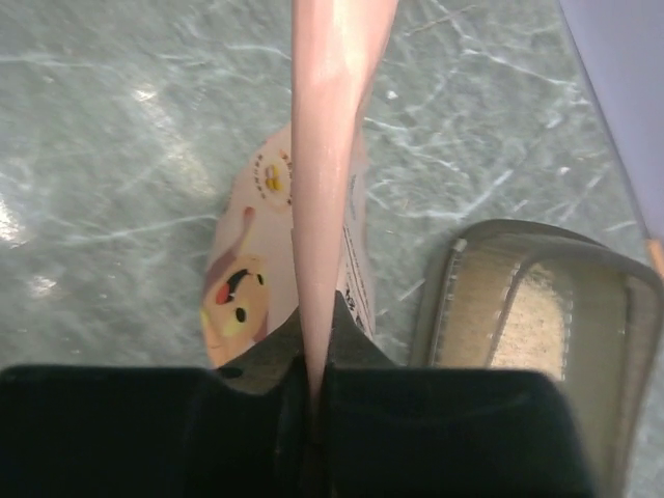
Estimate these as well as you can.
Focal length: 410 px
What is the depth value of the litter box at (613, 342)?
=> About 45.3 centimetres.
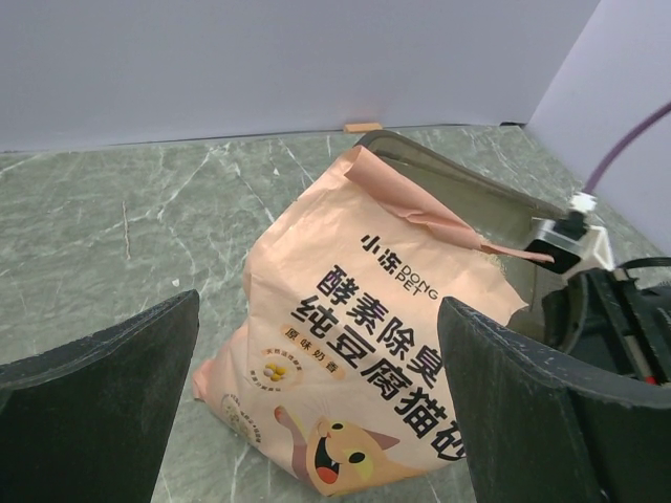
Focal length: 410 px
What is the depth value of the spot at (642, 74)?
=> About 72.2 centimetres.
